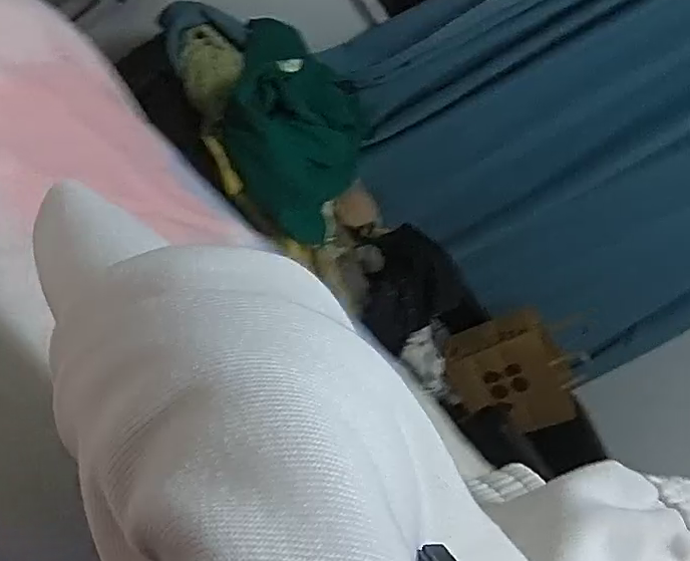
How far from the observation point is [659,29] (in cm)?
181.1

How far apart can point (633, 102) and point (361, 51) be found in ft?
2.499

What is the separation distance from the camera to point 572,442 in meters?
2.124

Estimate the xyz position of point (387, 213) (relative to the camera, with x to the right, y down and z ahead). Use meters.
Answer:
(0.117, -0.185, 2.062)

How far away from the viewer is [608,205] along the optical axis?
6.947 ft

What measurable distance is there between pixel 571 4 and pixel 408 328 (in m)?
0.936

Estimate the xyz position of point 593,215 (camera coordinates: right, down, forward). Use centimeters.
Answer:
(72.8, -20.5, 213.3)

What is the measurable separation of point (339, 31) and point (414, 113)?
0.935 ft

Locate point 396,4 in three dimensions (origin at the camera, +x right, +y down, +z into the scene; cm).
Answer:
(13.8, -72.0, 186.4)

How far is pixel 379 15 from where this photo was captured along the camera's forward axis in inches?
71.75

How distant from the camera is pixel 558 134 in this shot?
6.497ft

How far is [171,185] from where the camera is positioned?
0.629m

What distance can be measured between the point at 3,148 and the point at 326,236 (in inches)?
45.62

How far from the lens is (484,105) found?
190.9 centimetres

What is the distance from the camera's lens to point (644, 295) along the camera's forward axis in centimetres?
234.0

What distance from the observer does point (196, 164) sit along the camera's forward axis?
134.8 cm

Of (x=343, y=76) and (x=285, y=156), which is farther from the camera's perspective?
(x=343, y=76)

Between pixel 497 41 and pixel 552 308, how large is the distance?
0.900m

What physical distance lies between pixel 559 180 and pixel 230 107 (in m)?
1.075
